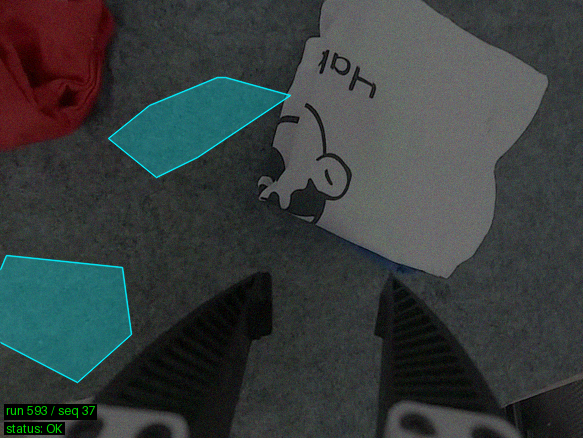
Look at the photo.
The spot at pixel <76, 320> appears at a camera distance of 26 cm.
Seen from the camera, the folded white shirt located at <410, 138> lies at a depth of 25 cm.
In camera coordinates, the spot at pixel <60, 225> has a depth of 26 cm.
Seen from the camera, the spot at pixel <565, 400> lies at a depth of 96 cm.
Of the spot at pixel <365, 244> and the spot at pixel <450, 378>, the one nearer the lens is the spot at pixel <450, 378>.
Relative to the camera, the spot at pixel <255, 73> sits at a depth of 28 cm.
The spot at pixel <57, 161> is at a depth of 25 cm.
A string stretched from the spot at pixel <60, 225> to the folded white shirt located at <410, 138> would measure 22 cm.
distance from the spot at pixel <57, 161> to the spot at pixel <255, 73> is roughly 14 cm
